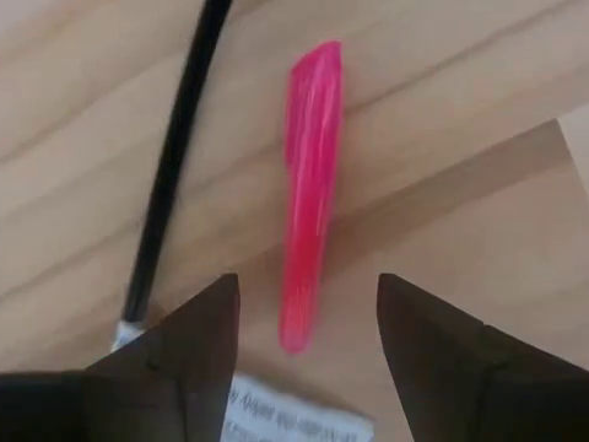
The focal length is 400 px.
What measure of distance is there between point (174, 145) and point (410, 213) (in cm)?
7.6

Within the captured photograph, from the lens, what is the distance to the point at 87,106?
0.122 metres

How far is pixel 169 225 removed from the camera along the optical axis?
127mm

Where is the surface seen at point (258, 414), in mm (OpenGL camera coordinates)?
(-12, -66, -134)

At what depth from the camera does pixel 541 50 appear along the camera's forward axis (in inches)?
4.59

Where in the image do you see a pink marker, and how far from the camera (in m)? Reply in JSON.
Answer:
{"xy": [309, 195], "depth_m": 0.117}

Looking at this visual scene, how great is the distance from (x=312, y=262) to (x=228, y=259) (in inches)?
1.10

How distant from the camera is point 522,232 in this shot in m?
0.125

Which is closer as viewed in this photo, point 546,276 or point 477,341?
point 477,341

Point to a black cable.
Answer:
(173, 160)

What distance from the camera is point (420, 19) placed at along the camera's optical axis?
11.6cm

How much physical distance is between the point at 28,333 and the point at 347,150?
12.8cm

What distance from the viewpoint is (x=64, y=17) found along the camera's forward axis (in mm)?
118

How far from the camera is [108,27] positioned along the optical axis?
11.8 cm

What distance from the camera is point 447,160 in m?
0.122

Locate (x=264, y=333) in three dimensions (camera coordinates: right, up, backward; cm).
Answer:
(-1.0, -3.8, -13.3)

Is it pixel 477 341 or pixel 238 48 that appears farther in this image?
pixel 238 48

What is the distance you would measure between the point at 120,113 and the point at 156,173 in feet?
0.072

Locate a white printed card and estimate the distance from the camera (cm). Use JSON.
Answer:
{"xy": [290, 411], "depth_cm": 13.4}

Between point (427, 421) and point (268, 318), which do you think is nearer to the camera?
point (427, 421)
